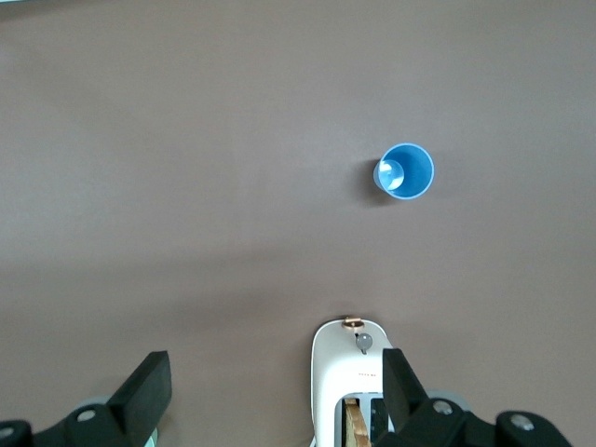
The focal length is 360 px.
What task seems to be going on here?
The gripper seems to be at or near the white object at the bottom, perhaps to handle it or the brown piece in it, but the exact task isn't clear.
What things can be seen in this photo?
A blue cup, a white toaster-like object with a brown piece in it, and black gripper fingers are in view on a grey-brown surface.
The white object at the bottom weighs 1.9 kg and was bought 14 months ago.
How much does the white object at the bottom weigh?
The white object weighs 1.9 kg.
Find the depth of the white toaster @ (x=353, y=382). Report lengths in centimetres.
47.3
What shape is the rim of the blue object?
Its rim is round.
